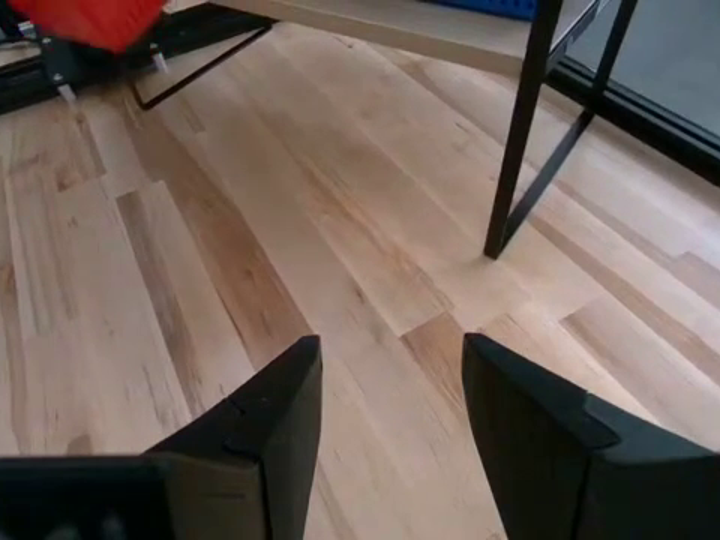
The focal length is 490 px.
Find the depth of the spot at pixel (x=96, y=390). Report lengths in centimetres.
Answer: 30.1
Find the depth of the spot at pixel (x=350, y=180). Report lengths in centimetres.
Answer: 41.0
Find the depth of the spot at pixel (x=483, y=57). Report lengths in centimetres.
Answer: 24.4
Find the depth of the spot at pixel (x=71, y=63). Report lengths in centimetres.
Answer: 53.9
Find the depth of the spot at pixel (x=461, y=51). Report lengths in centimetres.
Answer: 24.9
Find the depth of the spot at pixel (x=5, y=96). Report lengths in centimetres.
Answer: 51.9
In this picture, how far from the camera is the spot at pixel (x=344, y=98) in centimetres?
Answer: 49.2
